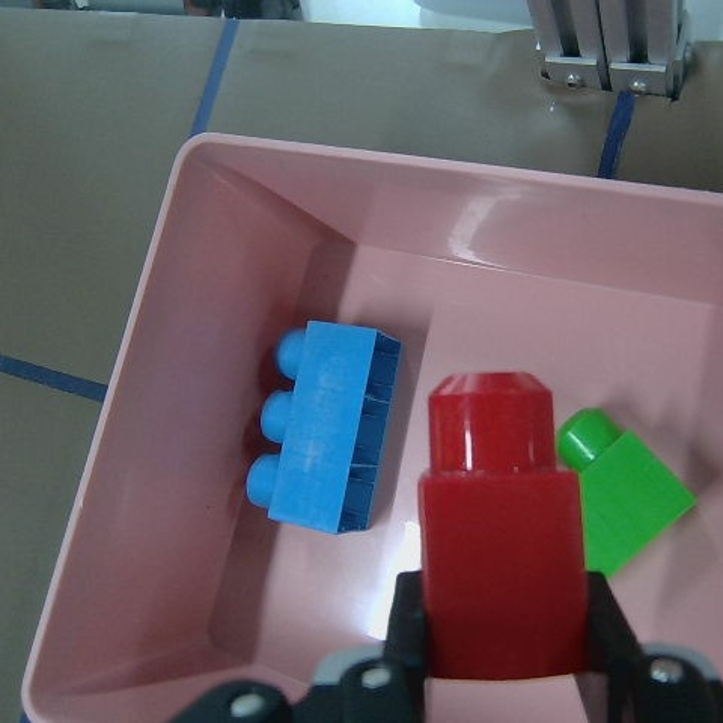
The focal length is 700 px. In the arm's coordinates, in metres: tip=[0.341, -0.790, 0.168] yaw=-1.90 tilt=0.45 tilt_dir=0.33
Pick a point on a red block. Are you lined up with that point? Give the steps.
Red block: pixel (503, 576)
Where the gripper would land: (500, 613)
Gap right in the picture ≈ 0.006 m
Gap up in the picture ≈ 0.010 m
Picture right, in the arm's axes = (cos(yaw), sin(yaw)) = (cos(-1.90), sin(-1.90)) = (-0.323, -0.946)
Picture up, in the arm's axes = (-sin(yaw), cos(yaw)) = (0.946, -0.323)
Move = gap right · picture right + gap up · picture up = 0.006 · (-0.323, -0.946) + 0.010 · (0.946, -0.323) = (0.008, -0.009) m
New position = tip + move = (0.341, -0.790) + (0.008, -0.009) = (0.349, -0.799) m
Length of the move = √(0.008² + (-0.009)²) = 0.012 m
Lined up (within 0.02 m)? 0.012 < 0.02, so yes
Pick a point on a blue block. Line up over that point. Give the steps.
Blue block: pixel (327, 422)
Where the gripper would land: (500, 613)
Gap right in the picture ≈ -0.111 m
Gap up in the picture ≈ 0.070 m
Picture right, in the arm's axes = (cos(yaw), sin(yaw)) = (cos(-1.90), sin(-1.90)) = (-0.323, -0.946)
Picture up, in the arm's axes = (-sin(yaw), cos(yaw)) = (0.946, -0.323)
Move = gap right · picture right + gap up · picture up = -0.111 · (-0.323, -0.946) + 0.070 · (0.946, -0.323) = (0.102, 0.082) m
New position = tip + move = (0.341, -0.790) + (0.102, 0.082) = (0.443, -0.708) m
Length of the move = √(0.102² + 0.082²) = 0.131 m
Lined up to begin with (within 0.02 m)? 0.131 ≥ 0.02, so no
